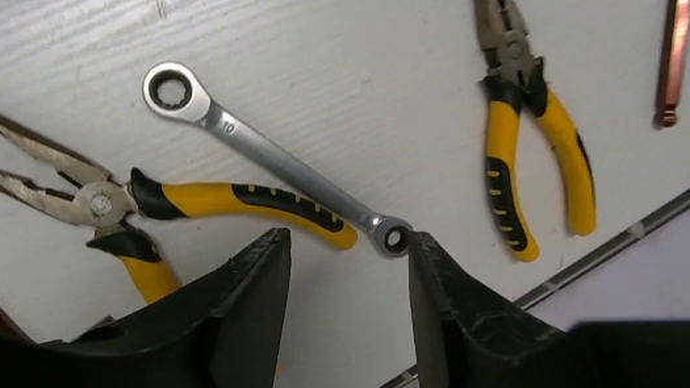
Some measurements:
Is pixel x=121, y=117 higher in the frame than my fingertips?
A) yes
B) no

A

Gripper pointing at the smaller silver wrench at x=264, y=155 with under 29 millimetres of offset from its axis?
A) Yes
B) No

B

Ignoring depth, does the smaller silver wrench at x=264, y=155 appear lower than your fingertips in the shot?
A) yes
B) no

B

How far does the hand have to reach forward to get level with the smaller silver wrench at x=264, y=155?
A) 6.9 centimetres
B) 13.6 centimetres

A

